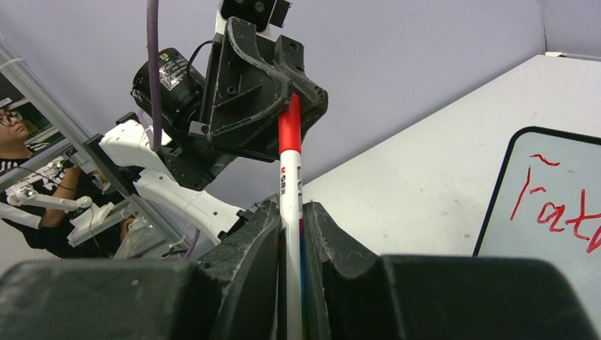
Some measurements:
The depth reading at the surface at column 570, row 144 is 26.9 cm.
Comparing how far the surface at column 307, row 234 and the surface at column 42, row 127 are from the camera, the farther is the surface at column 42, row 127.
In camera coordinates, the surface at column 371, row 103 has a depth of 75.0 cm.
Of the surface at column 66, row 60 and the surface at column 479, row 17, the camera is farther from the surface at column 479, row 17.
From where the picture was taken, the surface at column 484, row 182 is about 52.1 cm away.
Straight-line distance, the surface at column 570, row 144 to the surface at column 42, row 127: 224.8 cm.
